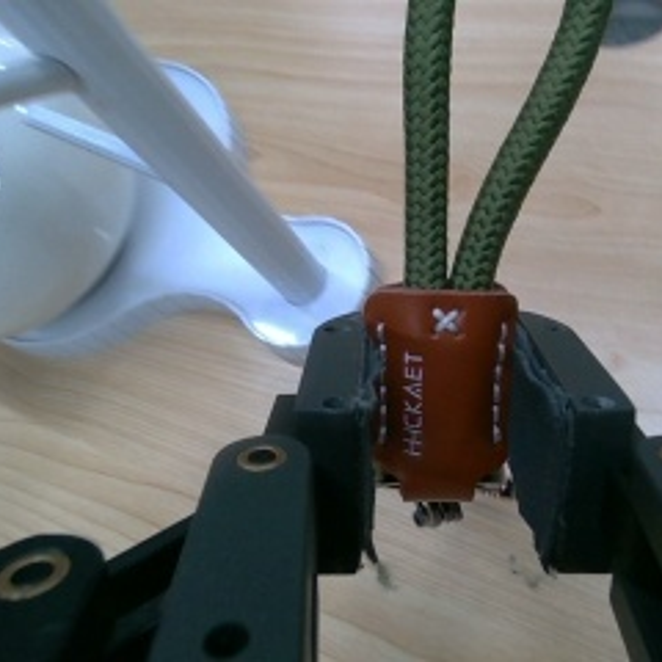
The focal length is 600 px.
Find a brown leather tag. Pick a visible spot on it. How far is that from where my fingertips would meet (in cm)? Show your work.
Where the fingertips would meet: at (437, 365), depth ≈ 11.2 cm
Brown leather tag: at (442, 332), depth ≈ 8.9 cm
Ahead = object depth - fingertip depth = 8.9 - 11.2 = -2.3 cm
Right of the fingertips ≈ -0.1 cm
Down from the fingertips ≈ -0.6 cm
Straight-line distance = √(ahead² + right² + down²) = √((-2.3)² + (-0.1)² + (-0.6)²) = 2.4 cm
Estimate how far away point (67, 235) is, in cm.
22.2
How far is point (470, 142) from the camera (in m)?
0.26
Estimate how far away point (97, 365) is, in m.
0.28
